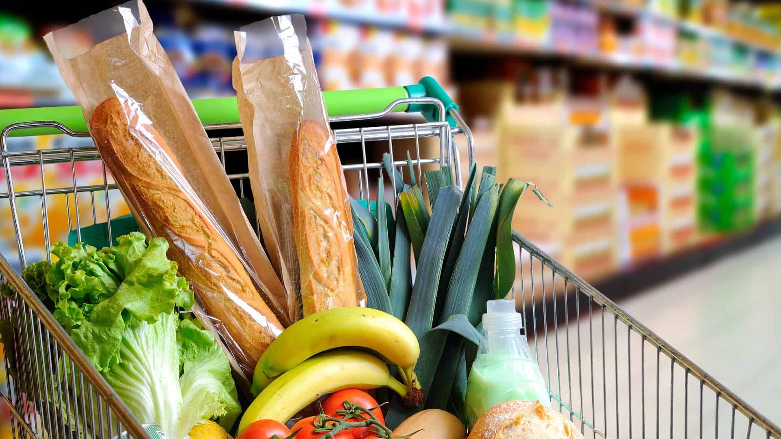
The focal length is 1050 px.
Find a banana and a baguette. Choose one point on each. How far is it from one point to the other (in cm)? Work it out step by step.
Banana: at (323, 383), depth ≈ 111.2 cm
Baguette: at (184, 229), depth ≈ 115.6 cm
Difference across the image ≈ 22.7 cm
Depth difference = 115.6 - 111.2 = 4.4 cm
Distance = √(difference across the image² + depth difference²) = √(22.7² + 4.4²) = 23.1 cm
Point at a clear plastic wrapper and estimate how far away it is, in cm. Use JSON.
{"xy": [294, 167], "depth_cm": 121.9}
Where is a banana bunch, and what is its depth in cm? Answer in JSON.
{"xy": [332, 366], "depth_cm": 112.4}
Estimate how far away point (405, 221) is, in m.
1.310
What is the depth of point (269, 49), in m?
1.247
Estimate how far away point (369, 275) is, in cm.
125.1
